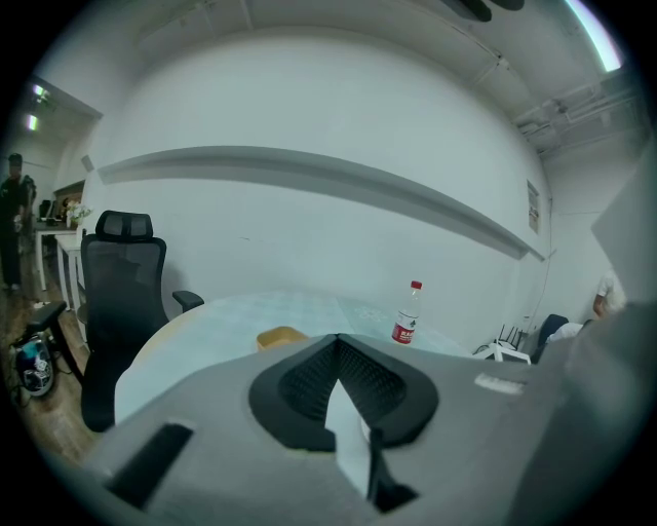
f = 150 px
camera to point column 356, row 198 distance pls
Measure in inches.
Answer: 34.7 in
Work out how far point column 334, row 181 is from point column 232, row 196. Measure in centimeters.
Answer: 63.2 cm
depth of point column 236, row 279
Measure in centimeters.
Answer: 88.0 cm
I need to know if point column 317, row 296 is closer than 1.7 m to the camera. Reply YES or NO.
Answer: YES
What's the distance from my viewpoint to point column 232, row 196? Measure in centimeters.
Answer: 82.3 cm
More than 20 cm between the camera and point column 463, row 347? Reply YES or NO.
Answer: YES
